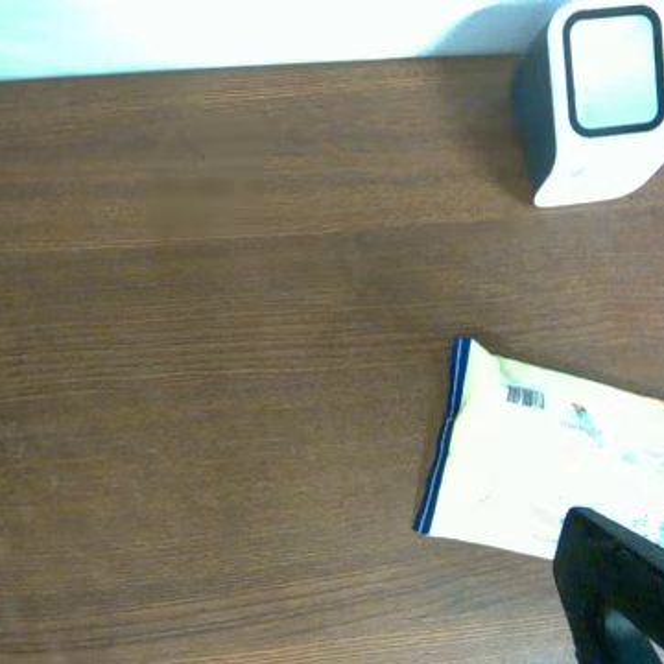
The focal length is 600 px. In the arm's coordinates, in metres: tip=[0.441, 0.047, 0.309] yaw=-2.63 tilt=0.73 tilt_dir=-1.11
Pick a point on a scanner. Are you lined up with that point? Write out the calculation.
Scanner: pixel (605, 93)
Spot straight below the gripper: (242, 509)
Offset right in the picture ≈ 0.242 m
Offset up in the picture ≈ 0.274 m
Picture right, in the arm's axes = (cos(yaw), sin(yaw)) = (cos(-2.63), sin(-2.63)) = (-0.872, -0.490)
Picture up, in the arm's axes = (-sin(yaw), cos(yaw)) = (0.490, -0.872)
Move = offset right × picture right + offset up × picture up = 0.242 × (-0.872, -0.490) + 0.274 × (0.490, -0.872) = (-0.077, -0.358) m
New position = tip + move = (0.441, 0.047) + (-0.077, -0.358) = (0.364, -0.311) m
Length of the move = √((-0.077)² + (-0.358)²) = 0.366 m
Lined up (within 0.02 m)? 0.366 ≥ 0.02, so no
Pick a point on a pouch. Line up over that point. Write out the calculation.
Pouch: pixel (596, 460)
Spot straight below the gripper: (242, 509)
Offset right in the picture ≈ 0.249 m
Offset up in the picture ≈ 0.035 m
Picture right, in the arm's axes = (cos(yaw), sin(yaw)) = (cos(-2.63), sin(-2.63)) = (-0.872, -0.490)
Picture up, in the arm's axes = (-sin(yaw), cos(yaw)) = (0.490, -0.872)
Move = offset right × picture right + offset up × picture up = 0.249 × (-0.872, -0.490) + 0.035 × (0.490, -0.872) = (-0.200, -0.153) m
New position = tip + move = (0.441, 0.047) + (-0.200, -0.153) = (0.241, -0.106) m
Length of the move = √((-0.200)² + (-0.153)²) = 0.252 m
Lined up to begin with (within 0.02 m)? 0.252 ≥ 0.02, so no
